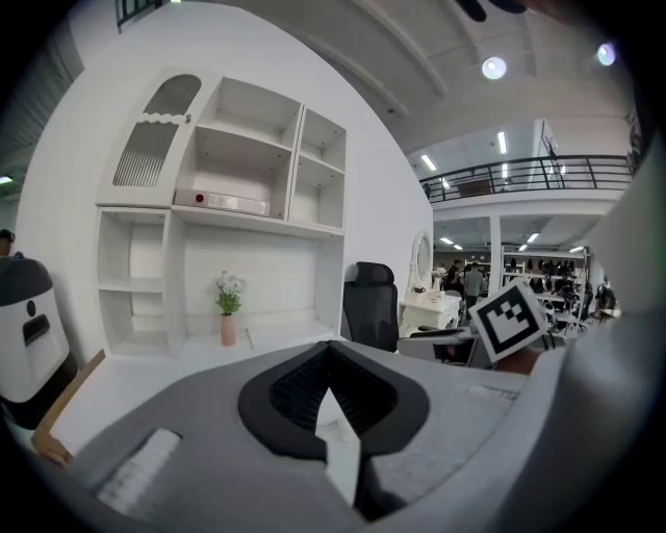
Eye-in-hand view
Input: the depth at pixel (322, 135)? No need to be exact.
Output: Depth: 31 in.
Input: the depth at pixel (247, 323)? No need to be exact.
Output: Depth: 28 in.
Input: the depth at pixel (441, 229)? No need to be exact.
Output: Depth: 171 in.
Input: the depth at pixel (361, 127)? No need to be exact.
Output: Depth: 45 in.
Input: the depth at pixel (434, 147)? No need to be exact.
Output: Depth: 142 in.
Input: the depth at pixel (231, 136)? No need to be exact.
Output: Depth: 17 in.
